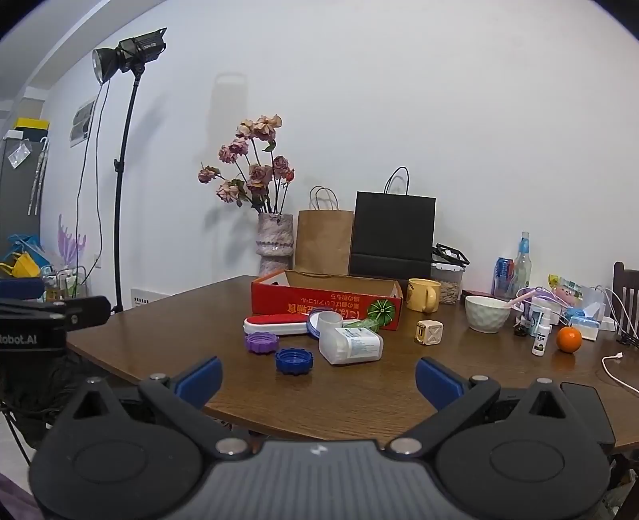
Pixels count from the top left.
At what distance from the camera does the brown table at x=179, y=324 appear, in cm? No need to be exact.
~55 centimeters.
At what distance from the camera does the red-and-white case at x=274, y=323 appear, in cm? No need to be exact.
~53 centimeters.
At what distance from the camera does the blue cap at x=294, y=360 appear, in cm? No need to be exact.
~41 centimeters.
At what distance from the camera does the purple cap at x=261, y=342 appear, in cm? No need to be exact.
~46 centimeters.
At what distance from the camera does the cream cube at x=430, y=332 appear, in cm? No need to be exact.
~53 centimeters.
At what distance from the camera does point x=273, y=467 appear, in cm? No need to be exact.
~5 centimeters.
